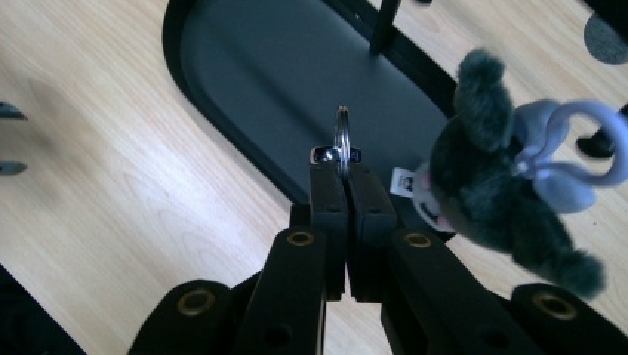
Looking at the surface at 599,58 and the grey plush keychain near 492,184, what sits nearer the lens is the grey plush keychain near 492,184.
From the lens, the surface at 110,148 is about 29 cm away.
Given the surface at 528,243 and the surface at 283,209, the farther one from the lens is the surface at 283,209.
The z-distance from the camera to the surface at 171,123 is 29 cm.
